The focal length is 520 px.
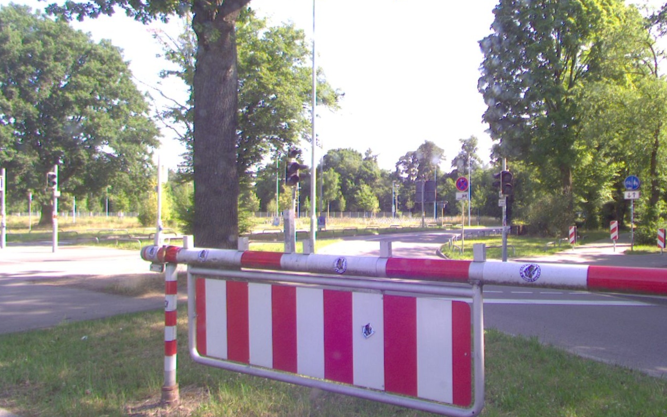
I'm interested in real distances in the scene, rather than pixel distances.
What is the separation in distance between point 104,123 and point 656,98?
142ft

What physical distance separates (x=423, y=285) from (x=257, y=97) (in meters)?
20.2

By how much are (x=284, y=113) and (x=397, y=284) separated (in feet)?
60.9

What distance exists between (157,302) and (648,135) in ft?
79.5

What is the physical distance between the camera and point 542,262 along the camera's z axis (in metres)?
18.3

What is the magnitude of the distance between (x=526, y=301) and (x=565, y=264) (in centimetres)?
878

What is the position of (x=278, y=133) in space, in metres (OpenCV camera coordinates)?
(-3.23, -4.36, 31.95)

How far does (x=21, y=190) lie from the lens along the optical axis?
5359 centimetres

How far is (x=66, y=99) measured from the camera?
4692cm

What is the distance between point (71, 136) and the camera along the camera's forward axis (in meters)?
48.9

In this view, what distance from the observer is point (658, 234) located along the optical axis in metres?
19.7

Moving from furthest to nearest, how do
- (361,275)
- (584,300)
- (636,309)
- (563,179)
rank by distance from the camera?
(563,179) → (361,275) → (584,300) → (636,309)

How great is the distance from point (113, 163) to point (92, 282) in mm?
41607

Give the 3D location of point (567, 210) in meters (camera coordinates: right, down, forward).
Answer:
(15.52, 0.11, 32.87)

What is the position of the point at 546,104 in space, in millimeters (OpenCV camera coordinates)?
(16425, -7729, 38253)

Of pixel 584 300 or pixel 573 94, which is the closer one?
pixel 584 300

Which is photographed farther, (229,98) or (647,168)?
(647,168)

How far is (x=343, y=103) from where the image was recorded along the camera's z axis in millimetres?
32599

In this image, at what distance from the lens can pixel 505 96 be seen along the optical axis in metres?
34.0

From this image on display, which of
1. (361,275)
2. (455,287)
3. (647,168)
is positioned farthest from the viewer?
(647,168)

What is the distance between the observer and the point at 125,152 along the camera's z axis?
166ft

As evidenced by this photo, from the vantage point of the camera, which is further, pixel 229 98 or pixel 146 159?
pixel 146 159

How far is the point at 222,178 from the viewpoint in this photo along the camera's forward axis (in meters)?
10.7
